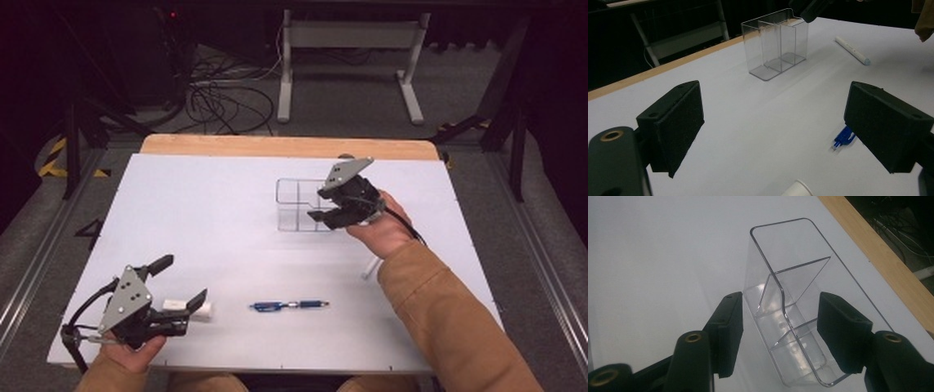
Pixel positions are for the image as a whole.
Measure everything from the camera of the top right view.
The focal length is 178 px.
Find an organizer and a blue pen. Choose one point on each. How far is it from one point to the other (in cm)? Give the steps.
Organizer: at (776, 43), depth ≈ 31.7 cm
Blue pen: at (843, 136), depth ≈ 21.5 cm
Difference in the image plane ≈ 16.2 cm
Depth difference = 31.7 - 21.5 = 10.2 cm
Distance = √(difference in the image plane² + depth difference²) = √(16.2² + 10.2²) = 19.1 cm
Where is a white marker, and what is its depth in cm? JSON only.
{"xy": [852, 51], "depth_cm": 38.7}
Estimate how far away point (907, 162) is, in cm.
6.9
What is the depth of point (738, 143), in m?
0.235
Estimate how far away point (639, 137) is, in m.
0.066
